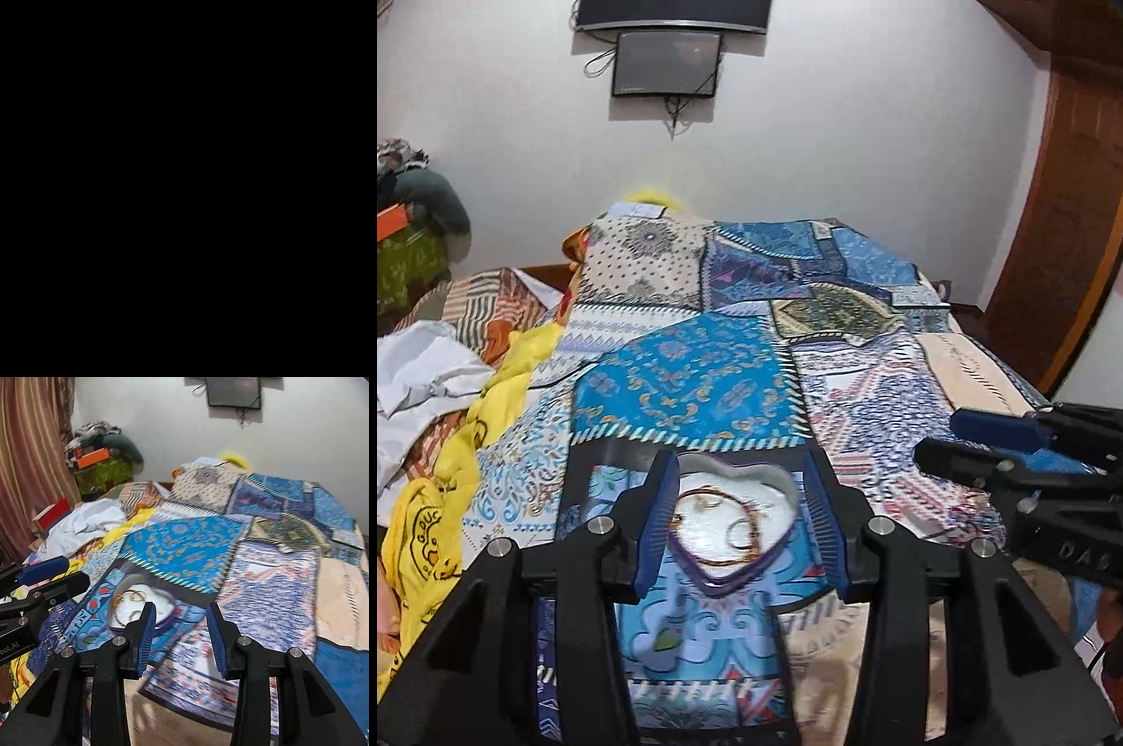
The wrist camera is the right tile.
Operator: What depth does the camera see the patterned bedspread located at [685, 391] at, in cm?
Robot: Close to 34.3cm.
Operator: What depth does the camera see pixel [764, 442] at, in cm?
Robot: Close to 31.4cm.
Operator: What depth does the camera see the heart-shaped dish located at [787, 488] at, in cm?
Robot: Close to 24.4cm.
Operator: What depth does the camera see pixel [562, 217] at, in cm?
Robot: Close to 125.6cm.
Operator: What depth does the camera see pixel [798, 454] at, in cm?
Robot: Close to 30.6cm.
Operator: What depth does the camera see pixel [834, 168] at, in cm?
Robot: Close to 136.3cm.
